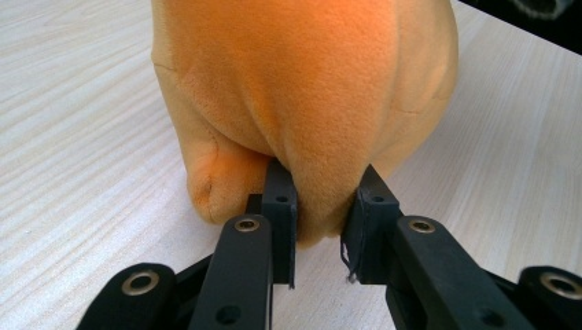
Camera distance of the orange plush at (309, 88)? Its depth is about 7.1 cm.
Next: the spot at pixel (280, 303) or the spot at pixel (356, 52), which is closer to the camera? The spot at pixel (356, 52) is closer.
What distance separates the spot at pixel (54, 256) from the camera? The spot at pixel (54, 256) sits about 12.6 cm away.
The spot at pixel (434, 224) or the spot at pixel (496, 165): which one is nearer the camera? Should be the spot at pixel (434, 224).
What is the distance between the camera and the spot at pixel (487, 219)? Looks like 17.1 cm.
